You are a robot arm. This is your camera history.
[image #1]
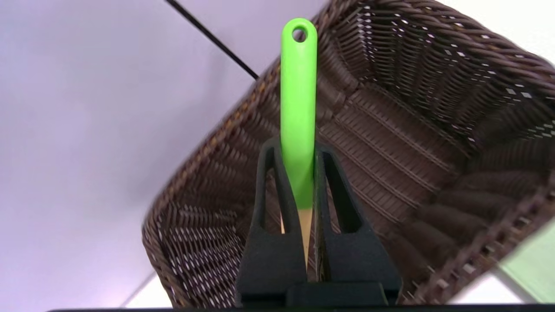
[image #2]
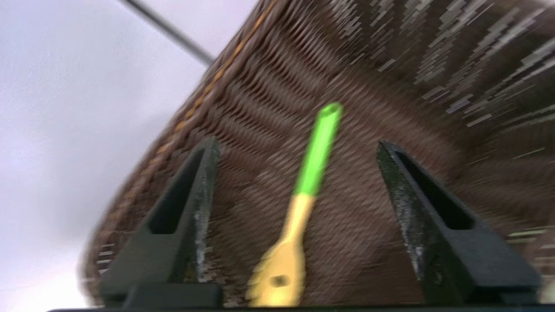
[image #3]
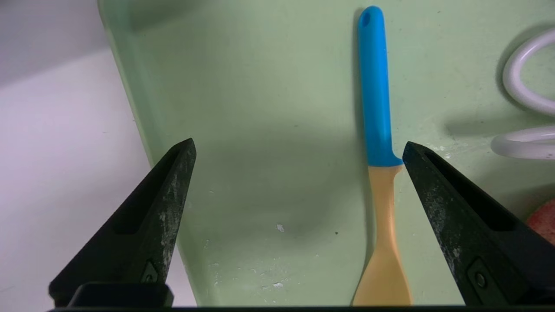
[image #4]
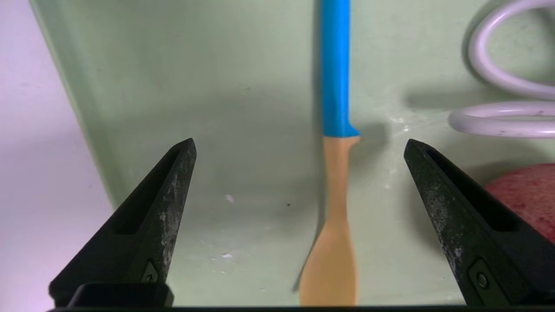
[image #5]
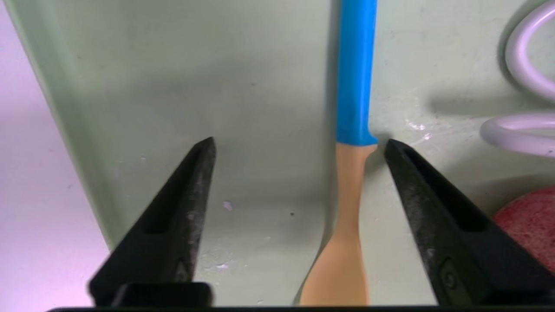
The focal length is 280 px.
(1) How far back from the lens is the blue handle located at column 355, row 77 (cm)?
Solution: 11.0
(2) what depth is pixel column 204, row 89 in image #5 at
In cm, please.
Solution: 12.1
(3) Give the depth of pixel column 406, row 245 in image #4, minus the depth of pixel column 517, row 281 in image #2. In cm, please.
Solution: 9.0
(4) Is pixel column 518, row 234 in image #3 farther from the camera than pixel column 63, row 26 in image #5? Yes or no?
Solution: No
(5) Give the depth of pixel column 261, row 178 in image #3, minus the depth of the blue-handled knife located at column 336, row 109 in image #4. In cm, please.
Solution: 2.7
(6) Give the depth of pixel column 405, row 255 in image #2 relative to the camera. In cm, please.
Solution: 18.8
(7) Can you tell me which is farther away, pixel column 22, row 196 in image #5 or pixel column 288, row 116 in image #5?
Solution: pixel column 22, row 196 in image #5
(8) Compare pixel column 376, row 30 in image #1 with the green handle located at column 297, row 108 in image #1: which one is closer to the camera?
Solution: green handle located at column 297, row 108 in image #1
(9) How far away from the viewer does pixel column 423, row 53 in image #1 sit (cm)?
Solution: 20.7
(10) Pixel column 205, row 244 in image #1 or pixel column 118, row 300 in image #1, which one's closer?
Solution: pixel column 205, row 244 in image #1
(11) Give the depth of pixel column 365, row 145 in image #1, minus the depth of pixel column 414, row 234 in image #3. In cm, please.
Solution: 12.8
